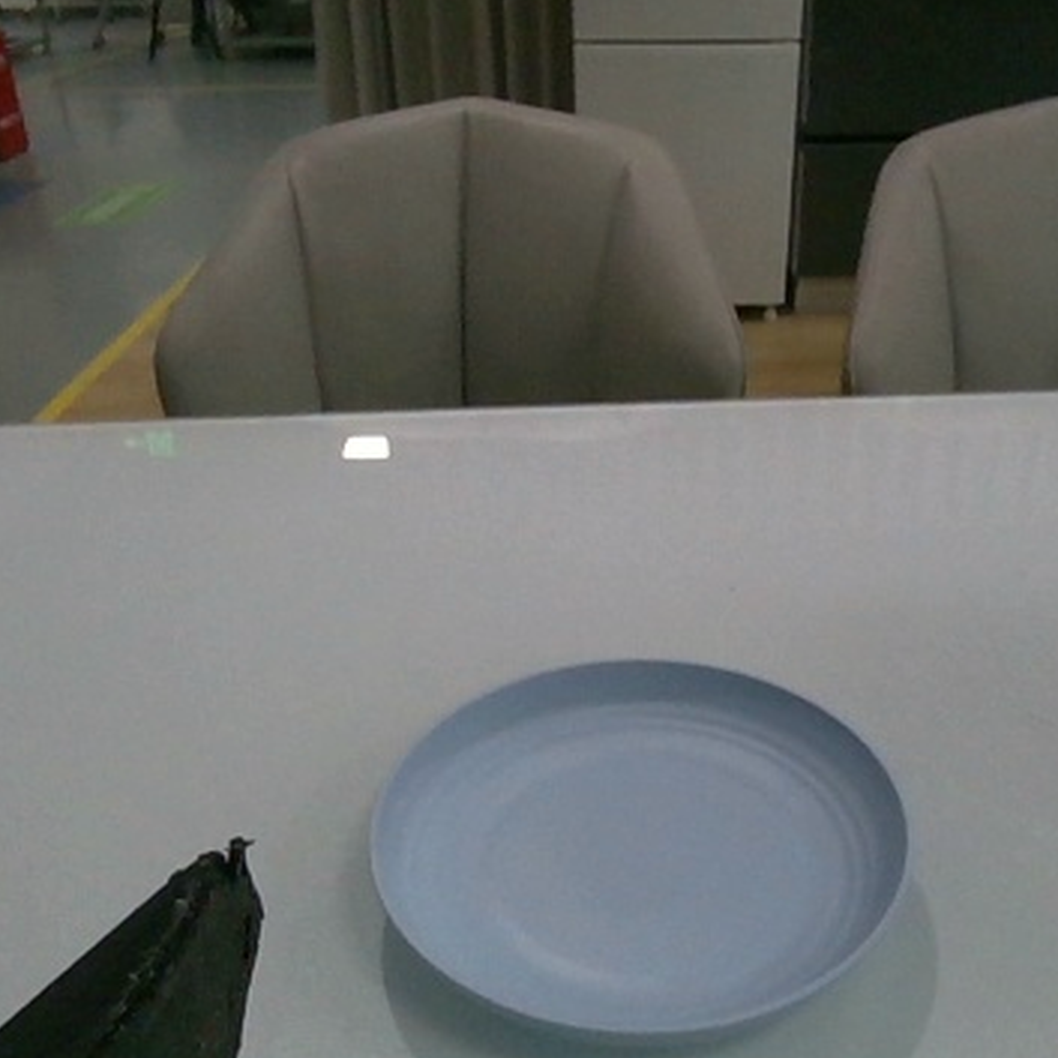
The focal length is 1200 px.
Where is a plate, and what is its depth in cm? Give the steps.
Pixel: (639, 840)
Opposite edges: (373, 851), (906, 851)
Apparent size = 906 - 373 = 533 px
Actual size ≈ 19.4 cm
Depth = focal length · actual size / apparent size = 1200 · 19.4 / 533 = 43.7 cm
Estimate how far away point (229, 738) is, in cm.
53.6
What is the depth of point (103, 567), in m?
0.68
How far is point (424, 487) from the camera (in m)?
0.76
